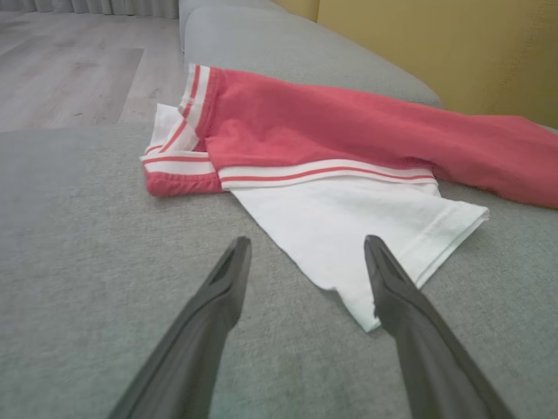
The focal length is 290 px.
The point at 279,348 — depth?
119 mm.

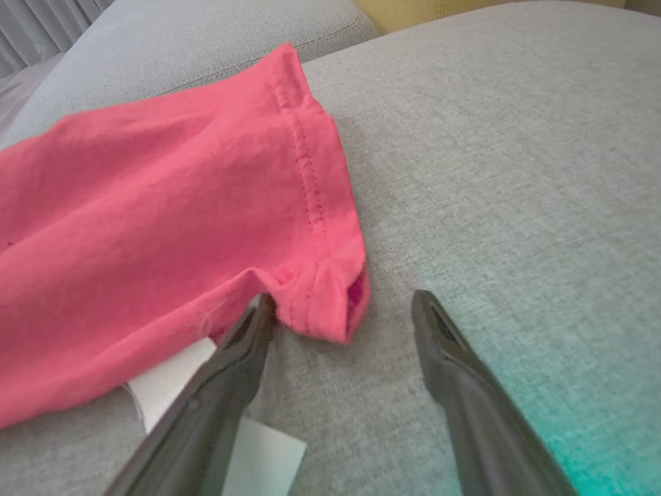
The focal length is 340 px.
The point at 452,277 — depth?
104 mm.

